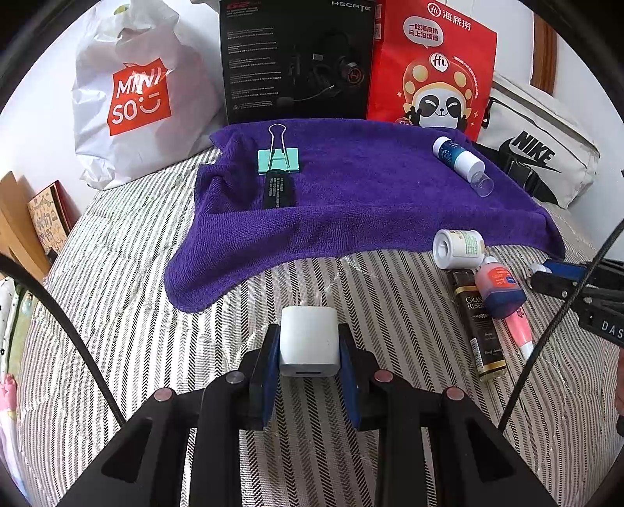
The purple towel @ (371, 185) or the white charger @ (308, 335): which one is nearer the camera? The white charger
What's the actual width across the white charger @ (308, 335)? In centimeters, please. About 2.6 cm
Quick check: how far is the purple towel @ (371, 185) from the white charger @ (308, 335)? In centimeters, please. About 17.0 cm
